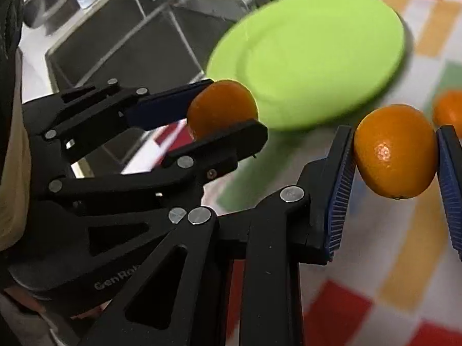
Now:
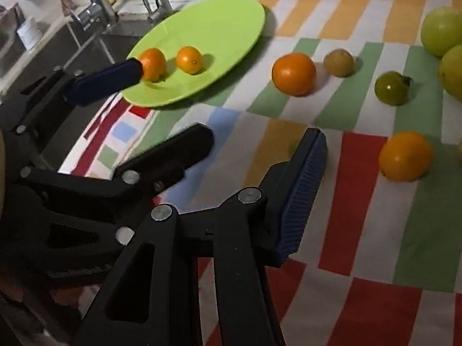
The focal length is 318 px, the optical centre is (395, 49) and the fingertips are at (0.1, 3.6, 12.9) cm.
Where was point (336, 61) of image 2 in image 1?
out of view
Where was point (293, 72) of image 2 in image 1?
out of view
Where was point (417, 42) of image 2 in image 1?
out of view
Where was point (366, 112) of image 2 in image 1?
out of view
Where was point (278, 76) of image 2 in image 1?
[449, 119]
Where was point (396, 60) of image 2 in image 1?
out of view
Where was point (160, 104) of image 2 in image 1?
[277, 125]
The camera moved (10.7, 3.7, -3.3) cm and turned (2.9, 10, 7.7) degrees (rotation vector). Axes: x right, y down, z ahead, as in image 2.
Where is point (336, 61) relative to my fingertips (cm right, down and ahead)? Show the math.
Match in image 1: out of view, so can't triangulate
Depth by eye ≈ 28.5 cm
Right of the camera = (x - centre x) * depth / focal length = (336 - 395) * 28.5 / 318 = -5.3 cm
Down from the camera = (y - centre y) * depth / focal length = (61 - 49) * 28.5 / 318 = 1.1 cm
From the fingertips = (right, down, depth) - fingertips = (-5.3, 1.1, 28.5) - (0.1, 3.6, 12.9) = (-5.4, -2.5, 15.6) cm
Between the fingers? no
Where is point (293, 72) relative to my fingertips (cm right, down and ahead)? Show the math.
Match in image 1: out of view, so can't triangulate
Depth by eye ≈ 26.3 cm
Right of the camera ≈ -8.8 cm
Down from the camera ≈ 2.0 cm
From the fingertips = (right, down, depth) - fingertips = (-8.8, 2.0, 26.3) - (0.1, 3.6, 12.9) = (-8.9, -1.6, 13.4) cm
Between the fingers? no
